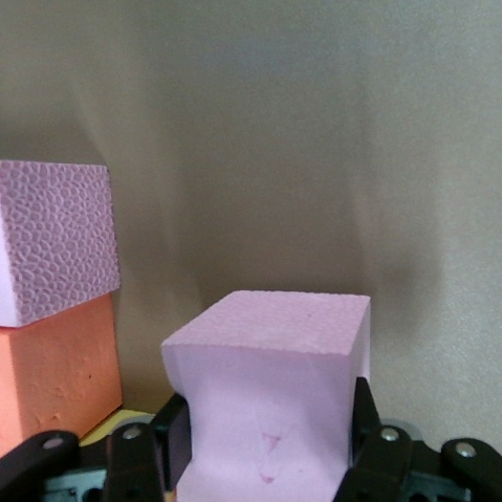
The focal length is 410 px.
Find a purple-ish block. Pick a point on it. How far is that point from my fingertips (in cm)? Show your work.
Where the fingertips would meet: at (276, 409), depth ≈ 16.4 cm
Purple-ish block: at (41, 236), depth ≈ 15.4 cm
Ahead = object depth − fingertip depth = 15.4 − 16.4 = -1.0 cm
Right of the fingertips ≈ -8.9 cm
Down from the fingertips ≈ -7.0 cm
Total distance = √(ahead² + right² + down²) = √((-1.0)² + (-8.9)² + (-7.0)²) = 11.4 cm
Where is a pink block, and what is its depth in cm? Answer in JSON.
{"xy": [268, 404], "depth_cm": 12.2}
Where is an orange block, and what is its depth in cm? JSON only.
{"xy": [37, 382], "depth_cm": 15.8}
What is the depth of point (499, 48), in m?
0.151
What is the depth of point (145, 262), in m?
0.196
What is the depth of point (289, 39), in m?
0.165
